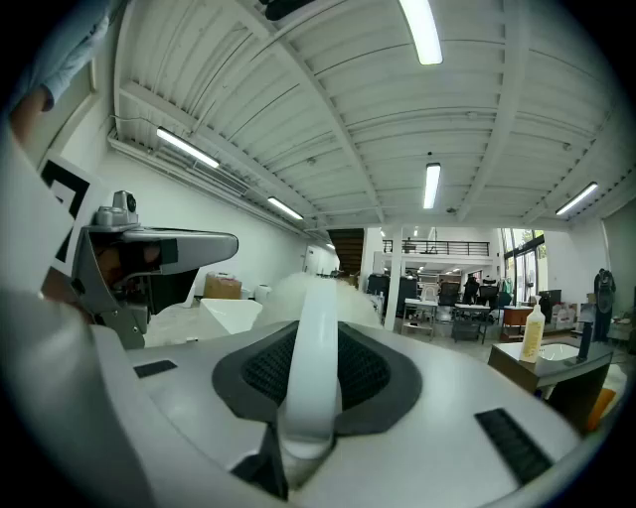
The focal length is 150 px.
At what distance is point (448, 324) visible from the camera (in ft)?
8.825

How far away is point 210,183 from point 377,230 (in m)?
5.363

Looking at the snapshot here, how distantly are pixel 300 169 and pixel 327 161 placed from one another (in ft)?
1.873

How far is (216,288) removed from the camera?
9.387 ft

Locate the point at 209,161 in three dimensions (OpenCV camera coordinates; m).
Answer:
(-1.878, -1.530, 2.038)

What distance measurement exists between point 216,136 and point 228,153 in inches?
13.64

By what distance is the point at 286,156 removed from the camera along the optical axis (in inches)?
90.91

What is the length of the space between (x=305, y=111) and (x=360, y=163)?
3.521 feet

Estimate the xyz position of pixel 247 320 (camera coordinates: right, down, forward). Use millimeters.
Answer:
(-701, 712, 1342)

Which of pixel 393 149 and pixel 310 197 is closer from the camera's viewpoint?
pixel 393 149

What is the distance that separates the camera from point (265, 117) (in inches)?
61.13

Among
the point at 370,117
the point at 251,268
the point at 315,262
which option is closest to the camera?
the point at 370,117

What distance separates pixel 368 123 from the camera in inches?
58.57

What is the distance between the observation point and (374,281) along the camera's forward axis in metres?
3.990

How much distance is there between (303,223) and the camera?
5476 millimetres

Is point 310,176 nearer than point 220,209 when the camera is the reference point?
Yes

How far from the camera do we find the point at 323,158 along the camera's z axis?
2.270 metres
